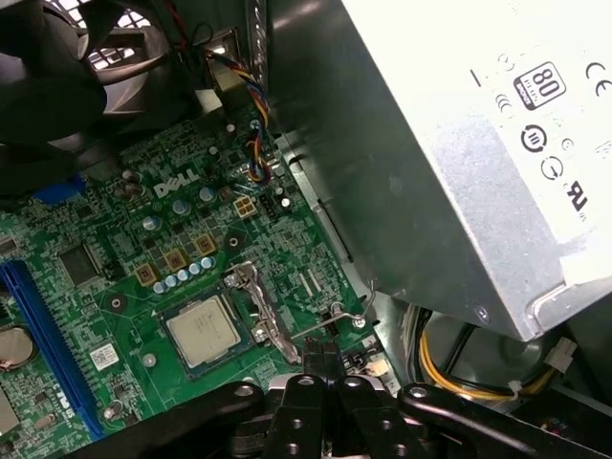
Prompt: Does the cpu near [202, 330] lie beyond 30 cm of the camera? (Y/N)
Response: N

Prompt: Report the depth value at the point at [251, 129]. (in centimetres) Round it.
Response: 23

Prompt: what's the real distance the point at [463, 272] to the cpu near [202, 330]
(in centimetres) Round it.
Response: 16

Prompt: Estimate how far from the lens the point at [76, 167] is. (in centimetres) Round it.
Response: 17

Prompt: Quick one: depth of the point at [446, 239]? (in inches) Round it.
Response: 4

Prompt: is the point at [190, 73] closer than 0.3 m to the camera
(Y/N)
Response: Y

